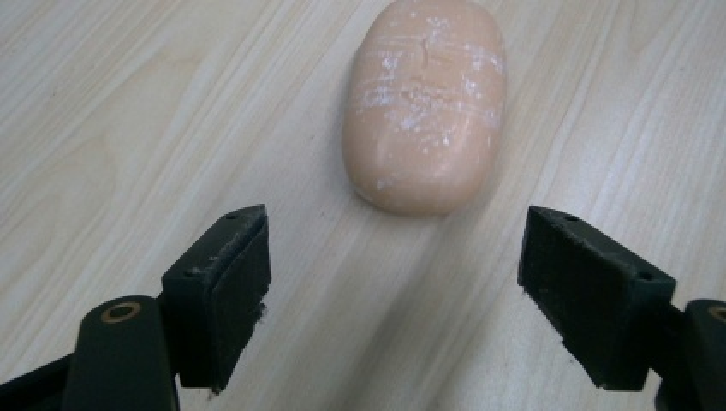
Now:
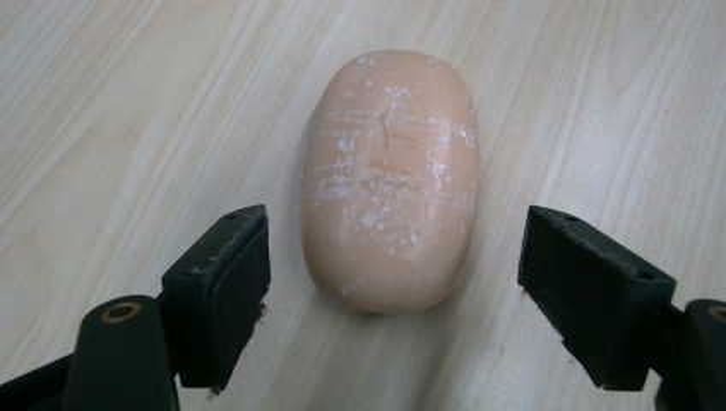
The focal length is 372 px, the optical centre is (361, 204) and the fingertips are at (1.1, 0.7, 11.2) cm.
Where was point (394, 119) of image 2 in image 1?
[434, 43]
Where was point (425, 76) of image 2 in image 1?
[463, 11]
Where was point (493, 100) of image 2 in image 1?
[521, 48]
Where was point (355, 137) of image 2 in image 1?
[398, 57]
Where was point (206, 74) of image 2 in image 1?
[263, 13]
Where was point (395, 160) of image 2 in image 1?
[432, 76]
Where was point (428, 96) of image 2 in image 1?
[465, 28]
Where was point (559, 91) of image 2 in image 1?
[580, 48]
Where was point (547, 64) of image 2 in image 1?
[572, 21]
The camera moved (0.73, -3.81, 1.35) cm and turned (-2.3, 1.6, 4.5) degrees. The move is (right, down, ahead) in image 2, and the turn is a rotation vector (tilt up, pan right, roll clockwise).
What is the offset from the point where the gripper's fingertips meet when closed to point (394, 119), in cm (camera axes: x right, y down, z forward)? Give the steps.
In image 1: (434, 43)
Lens distortion: small
Corrected for the turn = (434, 43) rotated by (2.3, -1.6, -4.5) degrees = (411, 21)
Disparity in y = 21 − 119 = -98 px
Pixels from centre = 21 − 204 = -183 px
Depth = (focal length × move down − pixels from centre × move ahead) / disparity = (372 × (-3.81) − (-183) × 1.35) / (-98) = (-1417.32 − (-247.05)) / (-98) = -1170.27 / (-98) = 11.9 cm
Right of the camera = (x − centre x) × depth / focal length = (394 − 361) × 11.9 / 372 = 1.1 cm
Down from the camera = (y − centre y) × depth / focal length = (119 − 204) × 11.9 / 372 = -2.7 cm
From the fingertips = (right, down, depth) − fingertips = (1.1, -2.7, 11.9) − (1.1, 0.7, 11.2) = (0.0, -3.4, 0.7) cm
If I closed now, would that point be between the fingertips? no
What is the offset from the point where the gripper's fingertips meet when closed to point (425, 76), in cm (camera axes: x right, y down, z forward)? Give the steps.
In image 1: (463, 11)
Lens distortion: small
Corrected for the turn = (463, 11) rotated by (2.3, -1.6, -4.5) degrees = (438, -14)
Disparity in y = -14 − 76 = -90 px
Pixels from centre = -14 − 204 = -218 px
Depth = (focal length × move down − pixels from centre × move ahead) / disparity = (372 × (-3.81) − (-218) × 1.35) / (-90) = (-1417.32 − (-294.3)) / (-90) = -1123.02 / (-90) = 12.5 cm
Right of the camera = (x − centre x) × depth / focal length = (425 − 361) × 12.5 / 372 = 2.2 cm
Down from the camera = (y − centre y) × depth / focal length = (76 − 204) × 12.5 / 372 = -4.3 cm
From the fingertips = (right, down, depth) − fingertips = (2.2, -4.3, 12.5) − (1.1, 0.7, 11.2) = (1.1, -5.0, 1.3) cm
If I closed now, would that point be between the fingertips? no
